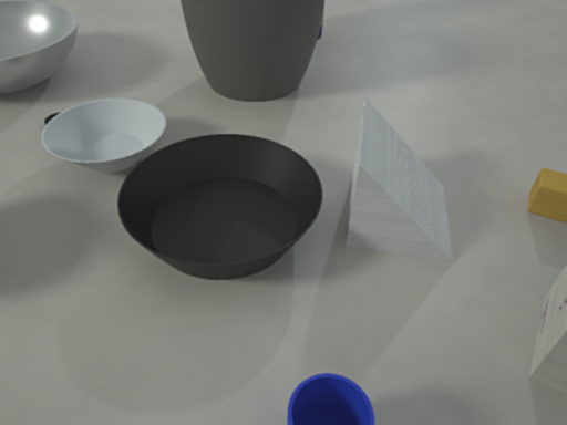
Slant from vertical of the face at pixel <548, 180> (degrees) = 89
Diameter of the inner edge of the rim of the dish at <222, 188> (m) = 0.120
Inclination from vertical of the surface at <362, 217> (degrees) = 0
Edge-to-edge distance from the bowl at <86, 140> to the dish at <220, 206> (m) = 0.013
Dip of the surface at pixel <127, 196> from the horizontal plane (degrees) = 64
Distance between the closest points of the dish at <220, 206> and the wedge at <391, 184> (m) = 0.017
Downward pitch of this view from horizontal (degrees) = 42
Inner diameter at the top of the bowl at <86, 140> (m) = 0.083
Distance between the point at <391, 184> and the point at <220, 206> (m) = 0.113
